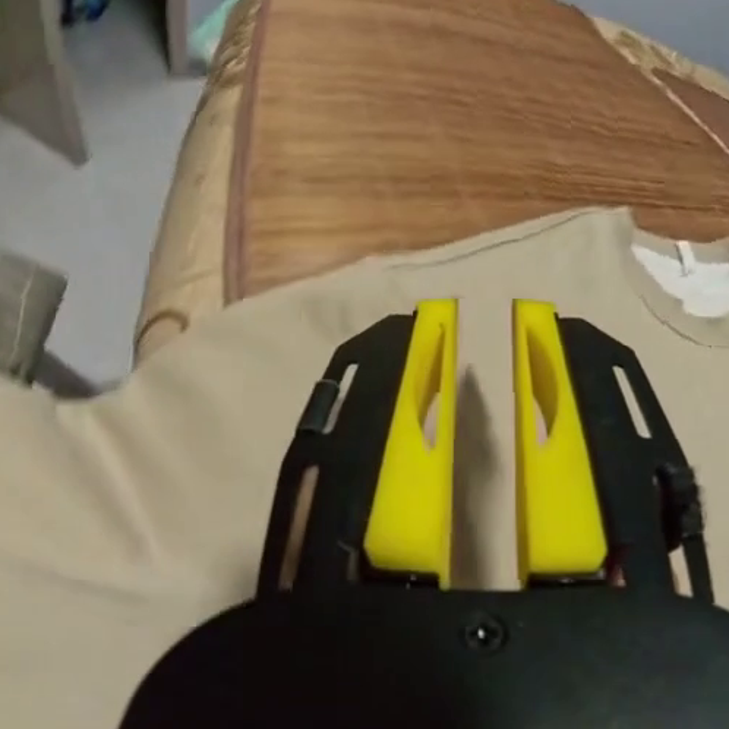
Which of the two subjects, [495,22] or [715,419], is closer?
[715,419]

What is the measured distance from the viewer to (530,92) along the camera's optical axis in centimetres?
45.3

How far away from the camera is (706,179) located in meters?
0.421

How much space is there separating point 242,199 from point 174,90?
160.4 centimetres

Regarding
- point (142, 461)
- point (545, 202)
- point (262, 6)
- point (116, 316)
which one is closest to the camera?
point (142, 461)

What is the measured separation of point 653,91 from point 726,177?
285 mm

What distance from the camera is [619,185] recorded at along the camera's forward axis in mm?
371

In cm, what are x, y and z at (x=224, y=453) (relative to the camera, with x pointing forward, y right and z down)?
(20.9, -7.2, 4.5)

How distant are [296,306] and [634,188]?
1.333ft

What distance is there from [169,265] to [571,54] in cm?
78.1

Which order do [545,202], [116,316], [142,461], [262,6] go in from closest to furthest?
[142,461] → [545,202] → [262,6] → [116,316]

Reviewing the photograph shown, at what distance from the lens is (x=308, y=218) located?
0.291 m

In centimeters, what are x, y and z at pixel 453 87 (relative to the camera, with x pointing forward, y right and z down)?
(42.6, 9.1, -33.8)

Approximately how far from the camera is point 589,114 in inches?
17.72

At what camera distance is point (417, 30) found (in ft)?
1.672

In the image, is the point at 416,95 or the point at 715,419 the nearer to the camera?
the point at 715,419

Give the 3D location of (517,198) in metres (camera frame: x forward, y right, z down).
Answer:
(0.331, 0.132, -0.149)

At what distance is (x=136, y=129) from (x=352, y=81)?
1.295m

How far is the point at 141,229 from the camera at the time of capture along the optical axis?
1.085m

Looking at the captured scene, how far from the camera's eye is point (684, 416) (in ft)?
0.784

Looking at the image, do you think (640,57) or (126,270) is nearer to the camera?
(640,57)

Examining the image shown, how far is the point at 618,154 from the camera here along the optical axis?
40.7 cm

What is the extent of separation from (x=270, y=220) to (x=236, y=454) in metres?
0.164
